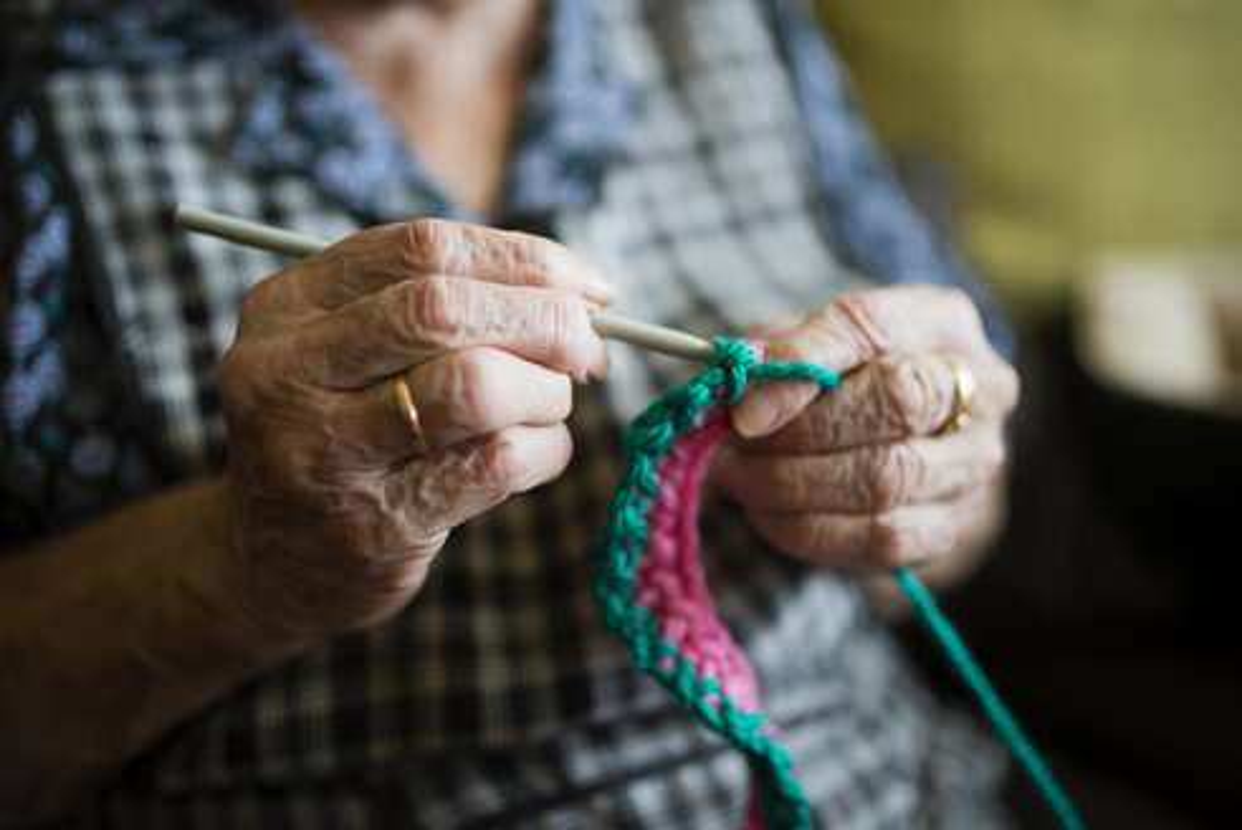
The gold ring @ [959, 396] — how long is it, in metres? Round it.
0.02m

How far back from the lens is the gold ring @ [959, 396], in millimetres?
367mm

